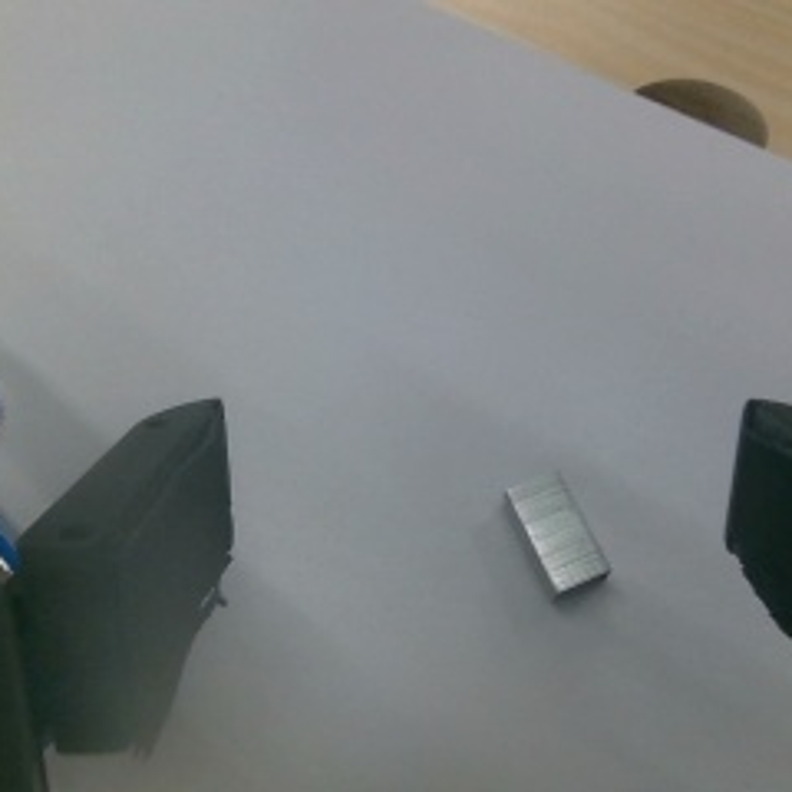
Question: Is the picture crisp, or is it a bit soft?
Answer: A bit soft and grainy

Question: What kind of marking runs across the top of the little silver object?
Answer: Fine parallel lines

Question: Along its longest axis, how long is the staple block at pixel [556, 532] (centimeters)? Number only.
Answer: 2.4

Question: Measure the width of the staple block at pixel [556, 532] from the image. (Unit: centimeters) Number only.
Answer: 1.2

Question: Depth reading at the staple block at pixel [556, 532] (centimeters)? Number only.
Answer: 14.9

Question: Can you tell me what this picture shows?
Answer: Two dark gripper fingers reach over a pale grey-white surface with a small silver ridged block lying between them, and some light wood shows in the top right corner.

